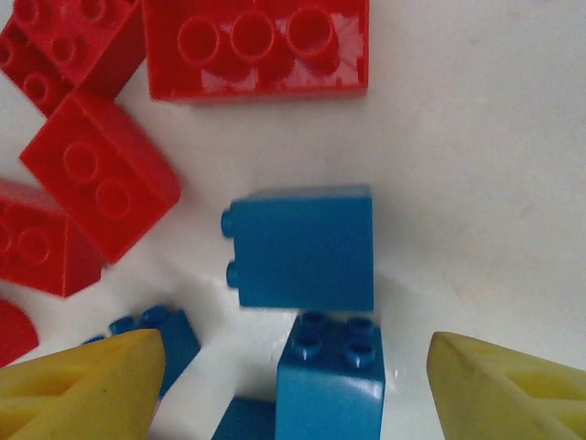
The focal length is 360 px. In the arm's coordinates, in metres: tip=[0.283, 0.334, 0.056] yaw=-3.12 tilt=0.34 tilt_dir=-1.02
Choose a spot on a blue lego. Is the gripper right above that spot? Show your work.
Blue lego: pixel (302, 238)
Where the gripper would land: (314, 293)
Gap right in the picture ≈ 0.001 m
Gap up in the picture ≈ 0.027 m
Picture right, in the arm's axes = (cos(yaw), sin(yaw)) = (cos(-3.12), sin(-3.12)) = (-1.000, -0.022)
Picture up, in the arm's axes = (-sin(yaw), cos(yaw)) = (0.022, -1.000)
Move = gap right × picture right + gap up × picture up = 0.001 × (-1.000, -0.022) + 0.027 × (0.022, -1.000) = (0.000, -0.027) m
Target = tip + move = (0.283, 0.334) + (0.000, -0.027) = (0.283, 0.307) m
Distance to move = √(0.000² + (-0.027)²) = 0.027 m
Lined up (within 0.02 m)? 0.027 ≥ 0.02, so no
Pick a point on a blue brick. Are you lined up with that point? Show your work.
Blue brick: pixel (249, 417)
Where the gripper would land: (314, 293)
Gap right in the picture ≈ -0.023 m
Gap up in the picture ≈ -0.050 m
Picture right, in the arm's axes = (cos(yaw), sin(yaw)) = (cos(-3.12), sin(-3.12)) = (-1.000, -0.022)
Picture up, in the arm's axes = (-sin(yaw), cos(yaw)) = (0.022, -1.000)
Move = gap right × picture right + gap up × picture up = -0.023 × (-1.000, -0.022) + (-0.050) × (0.022, -1.000) = (0.022, 0.051) m
Target = tip + move = (0.283, 0.334) + (0.022, 0.051) = (0.305, 0.385) m
Distance to move = √(0.022² + 0.051²) = 0.056 m
Lined up (within 0.02 m)? 0.056 ≥ 0.02, so no
